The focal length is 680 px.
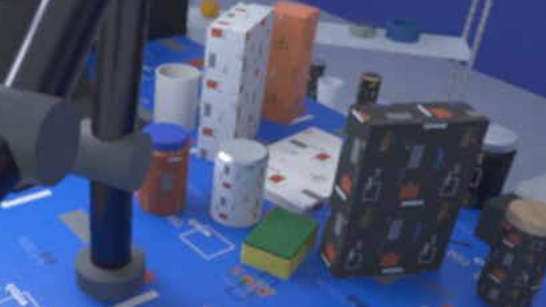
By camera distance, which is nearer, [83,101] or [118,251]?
[118,251]

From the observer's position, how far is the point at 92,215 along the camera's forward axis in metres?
0.767

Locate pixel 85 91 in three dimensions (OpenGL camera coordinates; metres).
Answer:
(-0.360, 0.122, -1.296)

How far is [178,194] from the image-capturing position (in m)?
0.967

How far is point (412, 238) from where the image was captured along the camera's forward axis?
907 mm

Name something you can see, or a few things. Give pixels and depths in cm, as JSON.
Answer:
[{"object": "box", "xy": [234, 76], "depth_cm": 107.5}, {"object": "jar", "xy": [166, 170], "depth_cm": 93.8}]

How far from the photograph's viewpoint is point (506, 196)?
1.042m

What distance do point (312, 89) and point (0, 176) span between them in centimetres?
191.7

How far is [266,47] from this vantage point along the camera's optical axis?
1.182m

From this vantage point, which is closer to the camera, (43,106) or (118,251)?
(43,106)

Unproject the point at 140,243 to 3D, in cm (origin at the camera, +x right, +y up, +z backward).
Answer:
(-18.0, -12.2, -91.0)

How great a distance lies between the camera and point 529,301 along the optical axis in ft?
2.891

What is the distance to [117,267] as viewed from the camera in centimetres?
79.5

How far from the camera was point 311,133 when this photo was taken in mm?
1253

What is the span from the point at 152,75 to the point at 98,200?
0.745 m

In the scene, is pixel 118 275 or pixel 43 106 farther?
pixel 118 275

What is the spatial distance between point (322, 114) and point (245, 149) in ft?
1.458

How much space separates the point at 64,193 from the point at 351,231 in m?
0.431
